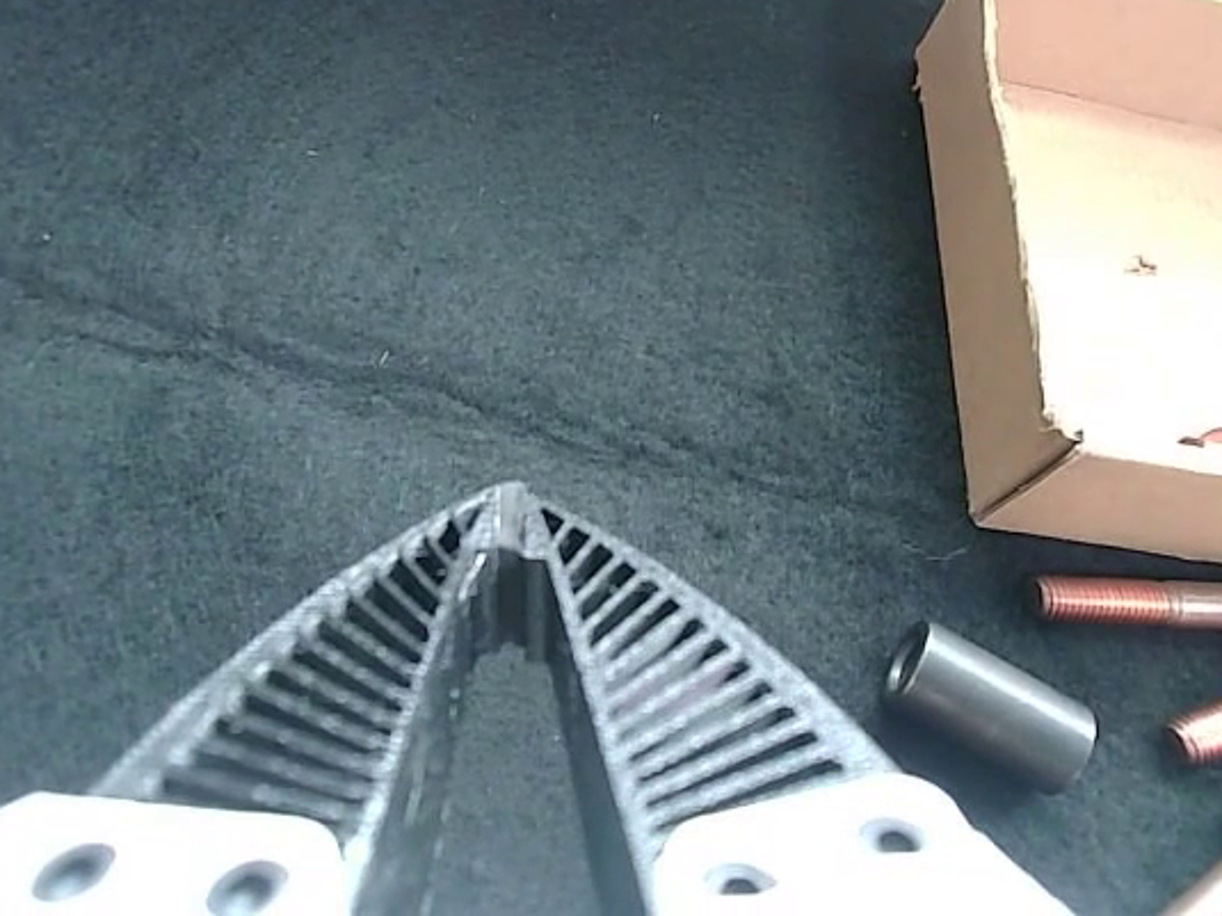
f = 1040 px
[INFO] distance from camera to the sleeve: 17 centimeters
